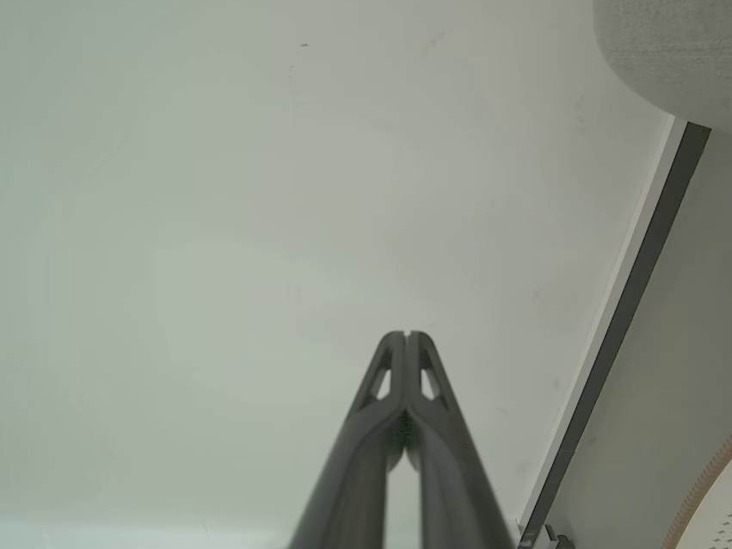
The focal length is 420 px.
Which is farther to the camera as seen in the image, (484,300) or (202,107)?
(484,300)

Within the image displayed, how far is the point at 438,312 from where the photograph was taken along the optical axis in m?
0.73

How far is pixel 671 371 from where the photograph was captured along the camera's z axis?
61.5 centimetres

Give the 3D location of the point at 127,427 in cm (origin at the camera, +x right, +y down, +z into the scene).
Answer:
(-48.4, 31.1, 87.0)

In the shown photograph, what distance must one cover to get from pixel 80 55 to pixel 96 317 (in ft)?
1.32

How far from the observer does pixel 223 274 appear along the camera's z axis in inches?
28.17

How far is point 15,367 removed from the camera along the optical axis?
0.81 m

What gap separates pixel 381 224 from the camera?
66.8cm

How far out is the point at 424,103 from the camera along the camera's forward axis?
592 millimetres

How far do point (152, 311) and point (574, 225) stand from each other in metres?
0.72

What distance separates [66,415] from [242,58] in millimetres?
759

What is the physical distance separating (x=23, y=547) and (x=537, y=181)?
4.894 feet

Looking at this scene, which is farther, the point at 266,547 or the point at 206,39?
the point at 266,547

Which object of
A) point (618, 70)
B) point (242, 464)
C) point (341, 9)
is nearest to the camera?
point (618, 70)

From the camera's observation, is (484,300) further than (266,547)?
No

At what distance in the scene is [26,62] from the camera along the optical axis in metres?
0.59

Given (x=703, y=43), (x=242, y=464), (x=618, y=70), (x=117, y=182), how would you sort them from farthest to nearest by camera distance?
1. (x=242, y=464)
2. (x=117, y=182)
3. (x=618, y=70)
4. (x=703, y=43)

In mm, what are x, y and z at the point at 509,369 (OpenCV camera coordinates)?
(277, 184, 779)

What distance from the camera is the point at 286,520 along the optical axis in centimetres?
99.4

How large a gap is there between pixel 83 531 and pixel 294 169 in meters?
1.07

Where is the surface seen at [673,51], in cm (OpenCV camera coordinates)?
(19.1, -14.1, 25.2)

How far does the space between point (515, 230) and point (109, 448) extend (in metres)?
0.93

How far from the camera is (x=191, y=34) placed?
57.2cm
